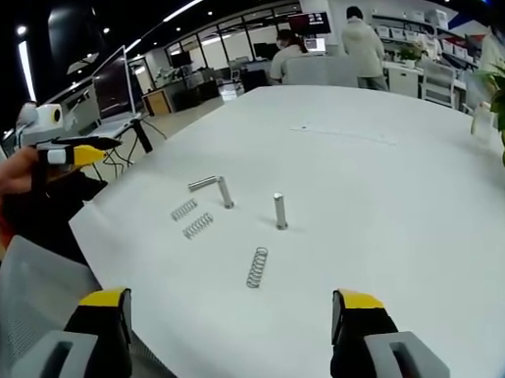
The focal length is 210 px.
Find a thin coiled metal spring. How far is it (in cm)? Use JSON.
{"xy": [190, 204], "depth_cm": 39.0}
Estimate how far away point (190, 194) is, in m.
0.419
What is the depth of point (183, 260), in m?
0.292
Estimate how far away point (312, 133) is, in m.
0.486
